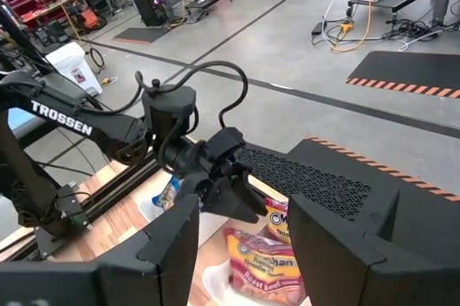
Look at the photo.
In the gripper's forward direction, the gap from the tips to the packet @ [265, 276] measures 228mm.
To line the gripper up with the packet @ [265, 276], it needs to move 59mm to the right.
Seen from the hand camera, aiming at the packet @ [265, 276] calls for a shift down.
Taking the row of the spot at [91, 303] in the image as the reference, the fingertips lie above it.
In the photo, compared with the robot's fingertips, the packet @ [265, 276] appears lower.
